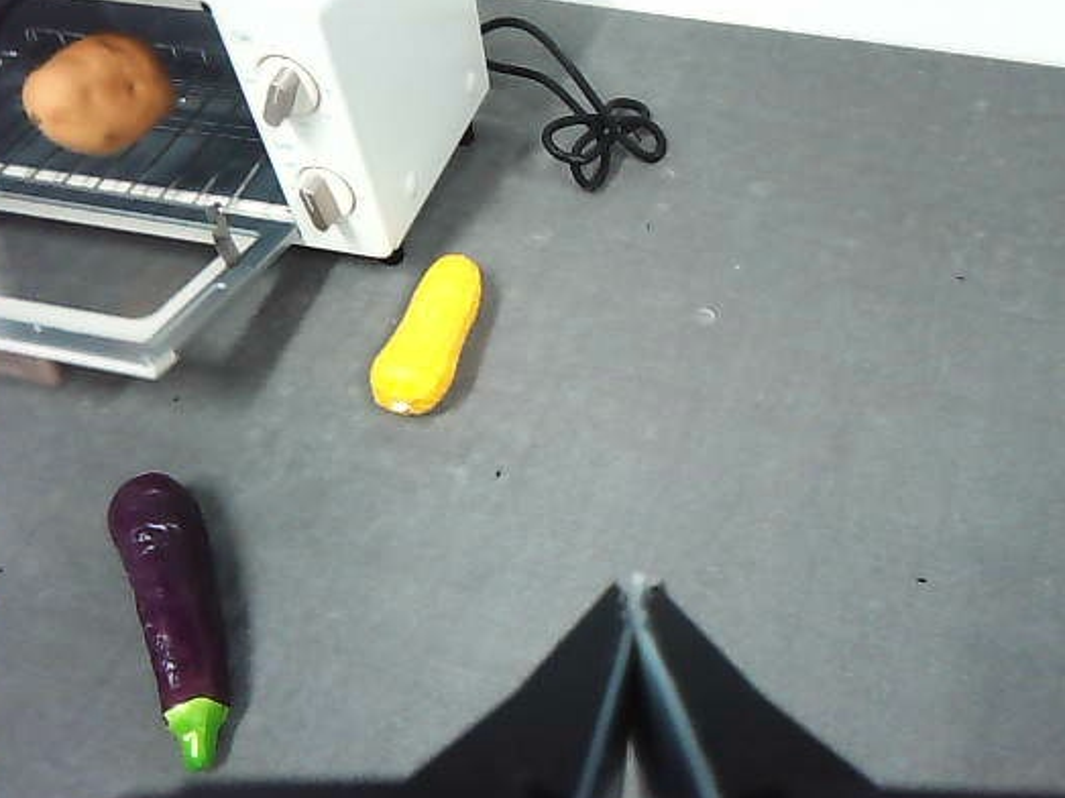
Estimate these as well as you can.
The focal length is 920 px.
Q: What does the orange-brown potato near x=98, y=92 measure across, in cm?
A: 8.5 cm.
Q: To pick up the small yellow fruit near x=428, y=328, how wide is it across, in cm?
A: 4.4 cm.
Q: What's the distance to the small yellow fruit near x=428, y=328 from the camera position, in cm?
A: 56.4 cm.
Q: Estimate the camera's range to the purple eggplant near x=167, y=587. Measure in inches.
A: 18.2 in.
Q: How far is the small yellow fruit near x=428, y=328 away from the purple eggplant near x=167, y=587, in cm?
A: 20.4 cm.
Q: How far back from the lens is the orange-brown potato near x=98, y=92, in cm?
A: 54.7 cm.
